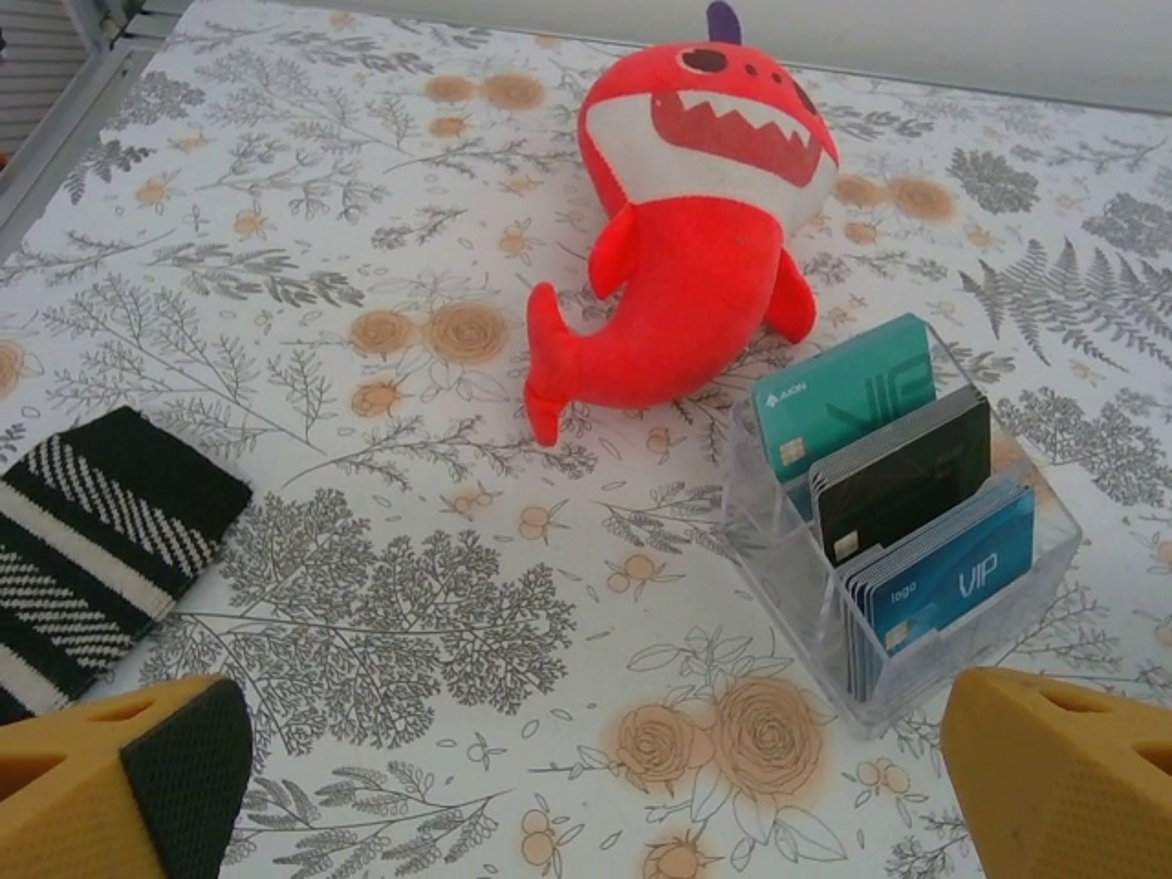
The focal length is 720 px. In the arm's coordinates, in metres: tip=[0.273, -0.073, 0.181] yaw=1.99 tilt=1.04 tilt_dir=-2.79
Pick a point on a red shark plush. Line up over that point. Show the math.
Red shark plush: at (696, 237)
Spot straight below the gripper: (540, 842)
Error right in the picture ~ 0.060 m
Error up in the picture ~ 0.222 m
Picture right, in the arm's axes = (cos(yaw), sin(yaw)) = (cos(1.99), sin(1.99)) = (-0.407, 0.913)
Picture up, in the arm's axes = (-sin(yaw), cos(yaw)) = (-0.913, -0.407)
Move = error right * picture right + error up * picture up = 0.060 * (-0.407, 0.913) + 0.222 * (-0.913, -0.407) = (-0.227, -0.036) m
New position = tip + move = (0.273, -0.073) + (-0.227, -0.036) = (0.046, -0.109) m
Distance to move = sqrt((-0.227)**2 + (-0.036)**2) = 0.230 m
Lined up before the move (within 0.02 m)? 0.230 >= 0.02, so no
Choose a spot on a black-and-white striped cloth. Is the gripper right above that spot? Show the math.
Black-and-white striped cloth: at (90, 541)
Spot straight below the gripper: (540, 842)
Error right in the picture ~ -0.171 m
Error up in the picture ~ 0.097 m
Picture right, in the arm's axes = (cos(yaw), sin(yaw)) = (cos(1.99), sin(1.99)) = (-0.407, 0.913)
Picture up, in the arm's axes = (-sin(yaw), cos(yaw)) = (-0.913, -0.407)
Move = error right * picture right + error up * picture up = -0.171 * (-0.407, 0.913) + 0.097 * (-0.913, -0.407) = (-0.019, -0.196) m
New position = tip + move = (0.273, -0.073) + (-0.019, -0.196) = (0.254, -0.269) m
Distance to move = sqrt((-0.019)**2 + (-0.196)**2) = 0.197 m
Lined up (within 0.02 m)? 0.197 >= 0.02, so no
